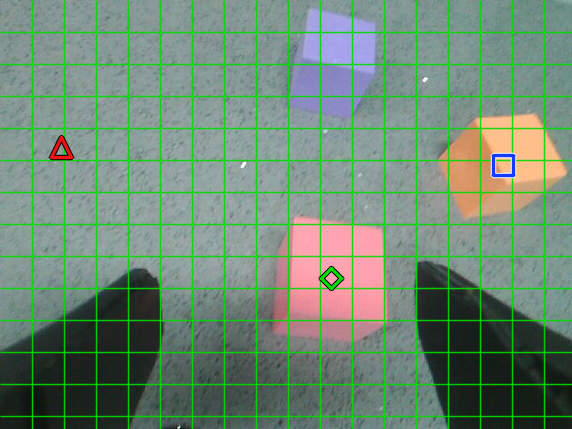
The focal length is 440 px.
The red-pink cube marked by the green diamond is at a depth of 26.4cm.
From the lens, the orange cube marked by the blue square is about 33.4cm away.
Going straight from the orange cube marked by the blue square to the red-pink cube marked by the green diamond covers 17.0cm.
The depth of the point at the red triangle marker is 33.8cm.
